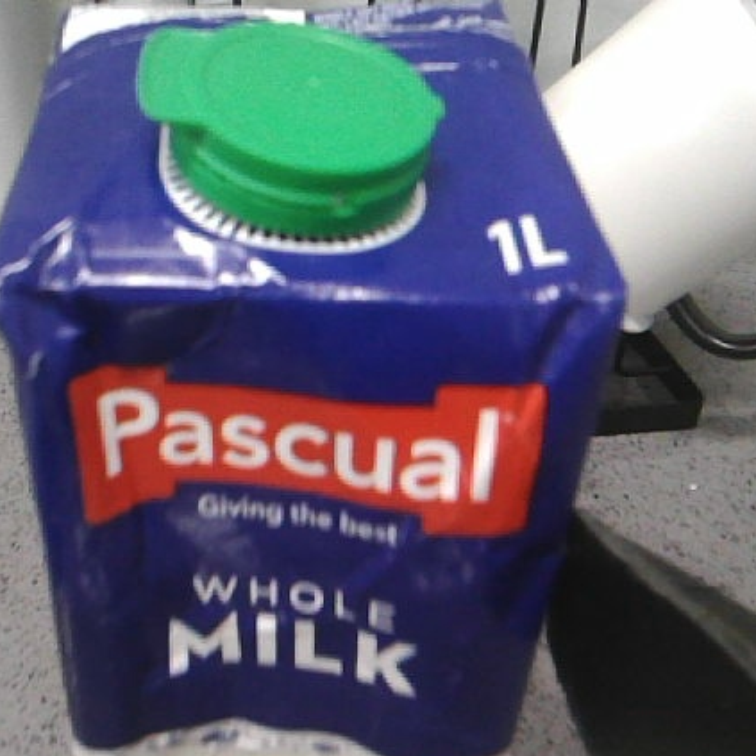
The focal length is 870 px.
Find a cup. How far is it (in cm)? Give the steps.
Pixel: (690, 120)
Opposite edges: (607, 40), (753, 248)
Size in pixels = √((753 − 607)² + (248 − 40)²) = 254 px
Real size ≈ 8.2 cm
Distance = focal length × real size ÷ size in pixels = 870 × 8.2 ÷ 254 = 28.1 cm
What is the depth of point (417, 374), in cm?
9.8
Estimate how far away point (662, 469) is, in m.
0.35
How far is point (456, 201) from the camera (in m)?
0.10
